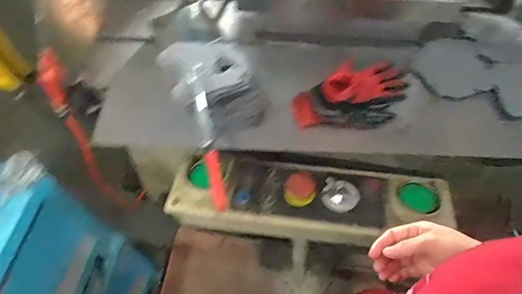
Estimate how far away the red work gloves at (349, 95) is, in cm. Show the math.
Edges: (295, 96), (405, 98)
Real size ≈ 20.7 cm
Apparent size = √((405 - 295)² + (98 - 96)²) = 110 px
Focal length ≈ 380 px
Distance from the camera = focal length · real size / apparent size = 380 · 20.7 / 110 = 71.5 cm
